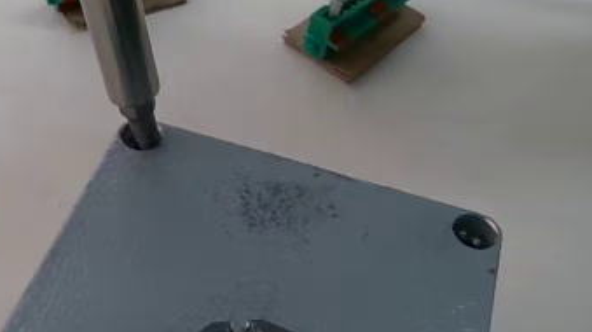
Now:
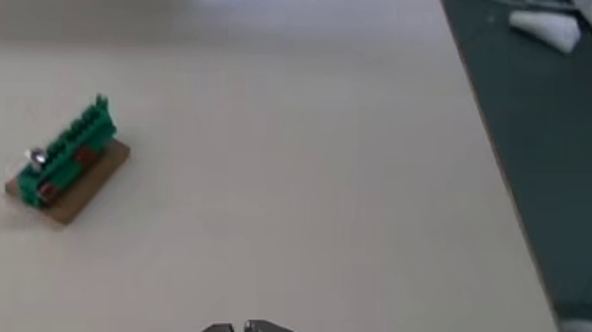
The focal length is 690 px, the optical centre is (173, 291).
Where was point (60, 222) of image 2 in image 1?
[344, 81]
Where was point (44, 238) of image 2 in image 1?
[324, 92]
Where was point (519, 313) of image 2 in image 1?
out of view
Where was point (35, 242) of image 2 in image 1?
[314, 94]
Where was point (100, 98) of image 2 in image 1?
out of view
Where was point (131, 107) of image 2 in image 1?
out of view
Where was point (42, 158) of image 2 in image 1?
out of view
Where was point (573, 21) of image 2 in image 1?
out of view
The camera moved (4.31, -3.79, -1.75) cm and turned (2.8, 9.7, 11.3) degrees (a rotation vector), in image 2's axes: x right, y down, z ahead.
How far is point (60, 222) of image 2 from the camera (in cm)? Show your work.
Same point in image 1: (344, 81)
Lens distortion: small
With the camera's turn undone = (344, 81) rotated by (-2.8, -9.7, -11.3) degrees = (184, 104)
Shift in x = 184 − 60 = 124 px
Pixels from centre = 184 − 173 = 11 px
Depth = (focal length × move right − pixels from centre × move ahead) / shift = (690 × 4.31 − 11 × (-1.75)) / 124 = (2973.9 − (-19.25)) / 124 = 2993.15 / 124 = 24.1 cm
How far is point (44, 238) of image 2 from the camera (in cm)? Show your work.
Same point in image 1: (324, 92)
Lens distortion: small
With the camera's turn undone = (324, 92) rotated by (-2.8, -9.7, -11.3) degrees = (167, 117)
Shift in x = 167 − 44 = 123 px
Pixels from centre = 167 − 173 = -6 px
Depth = (focal length × move right − pixels from centre × move ahead) / shift = (690 × 4.31 − (-6) × (-1.75)) / 123 = (2973.9 − 10.5) / 123 = 2963.4 / 123 = 24.1 cm
